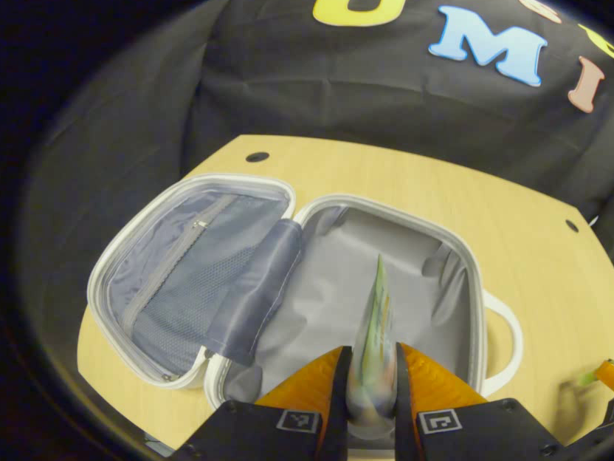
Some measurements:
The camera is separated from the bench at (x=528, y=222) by 35.9 centimetres.
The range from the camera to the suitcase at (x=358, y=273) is 29.8 centimetres.
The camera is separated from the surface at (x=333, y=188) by 45.0 centimetres.
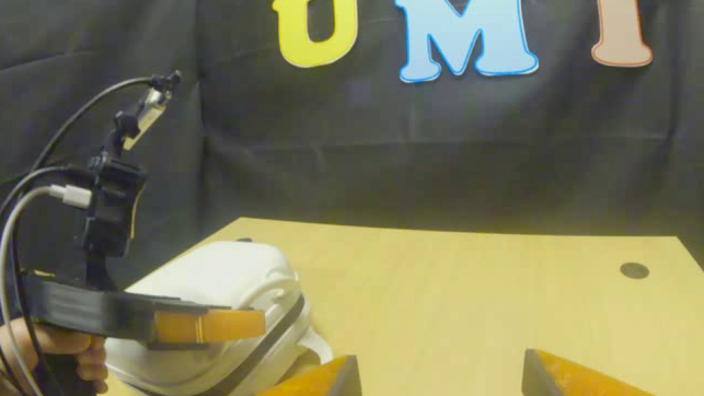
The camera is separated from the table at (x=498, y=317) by 43.3 centimetres.
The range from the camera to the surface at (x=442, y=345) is 41.0 centimetres.
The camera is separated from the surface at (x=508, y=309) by 44.6 centimetres.
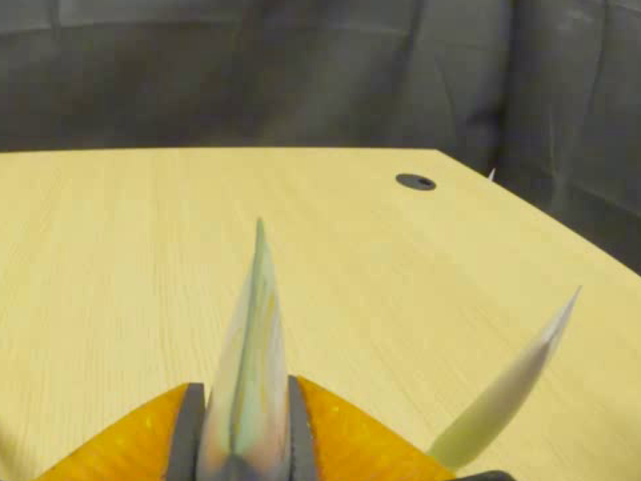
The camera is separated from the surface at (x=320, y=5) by 71.1 centimetres.
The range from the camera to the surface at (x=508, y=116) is 96.8 centimetres.
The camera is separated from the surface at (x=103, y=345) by 27.8 centimetres.
